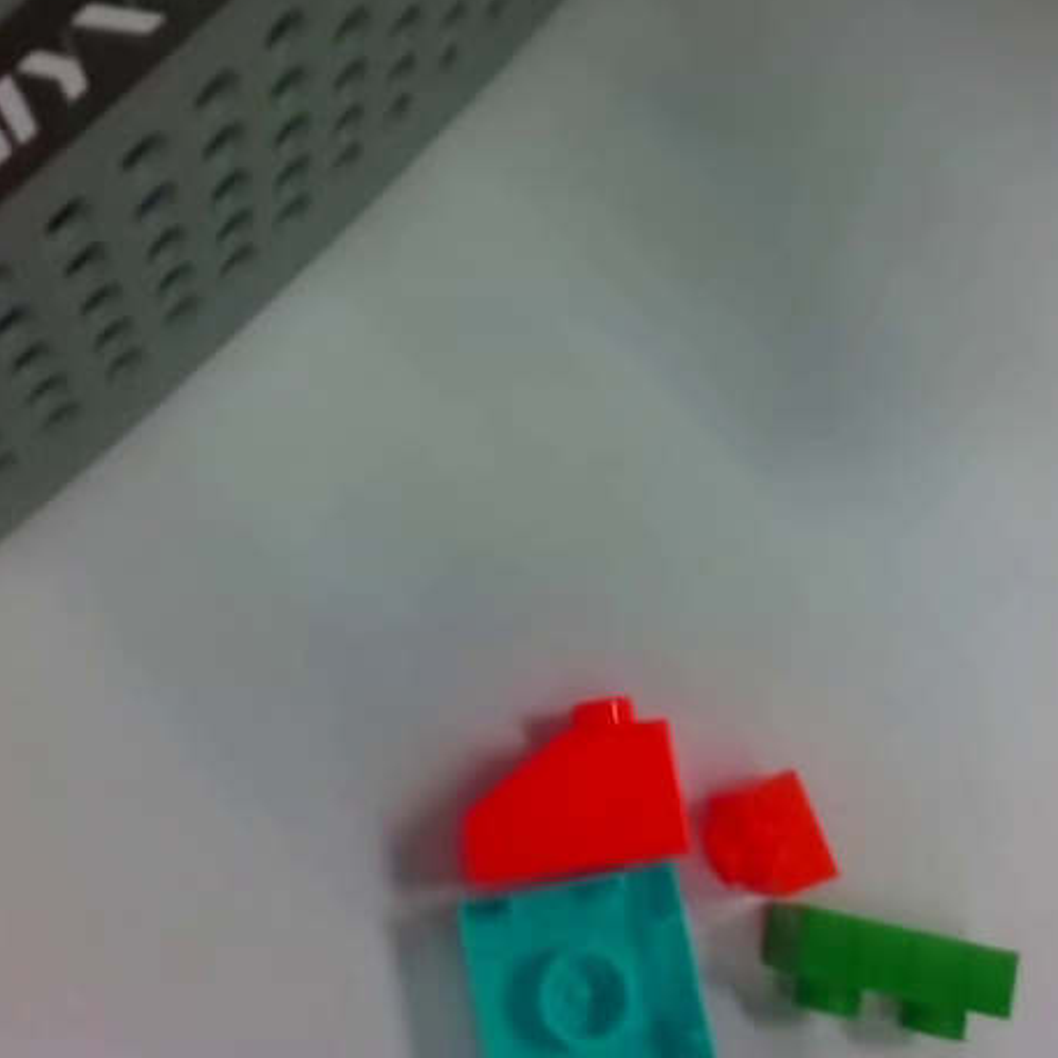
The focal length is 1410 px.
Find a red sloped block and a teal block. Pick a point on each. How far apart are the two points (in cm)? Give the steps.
Red sloped block: pixel (592, 803), depth ≈ 20.1 cm
Teal block: pixel (583, 966), depth ≈ 20.0 cm
Difference across the image ≈ 2.3 cm
Depth difference = 20.1 - 20.0 = 0.1 cm
Distance = √(difference across the image² + depth difference²) = √(2.3² + 0.1²) = 2.3 cm
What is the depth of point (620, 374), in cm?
22.9
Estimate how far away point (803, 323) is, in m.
0.235
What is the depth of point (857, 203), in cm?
24.1
